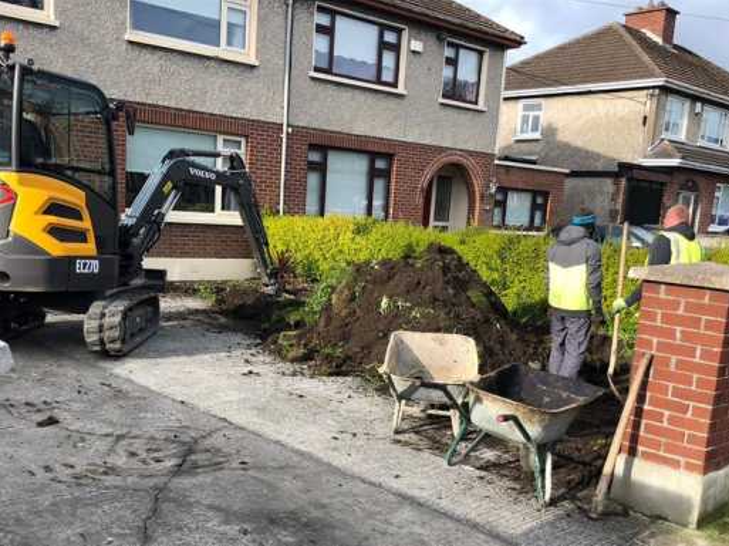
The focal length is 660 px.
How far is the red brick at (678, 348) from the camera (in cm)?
418.4
